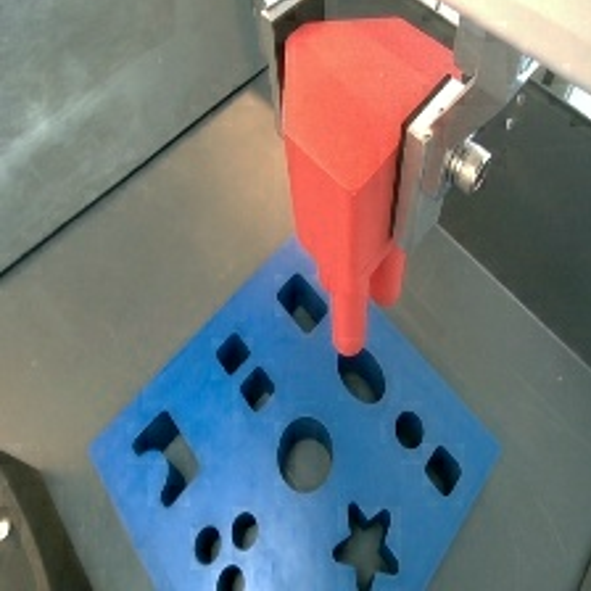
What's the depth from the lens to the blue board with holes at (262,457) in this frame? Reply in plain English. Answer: It's about 31.6 centimetres away.
